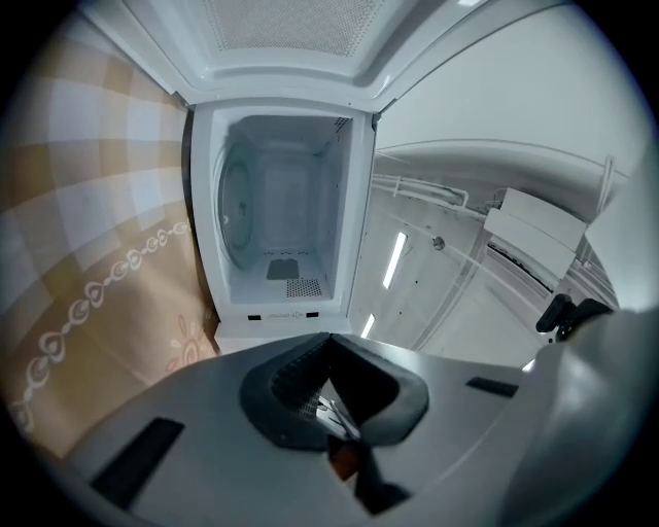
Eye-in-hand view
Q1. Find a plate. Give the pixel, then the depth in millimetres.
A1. (236, 202), 259 millimeters

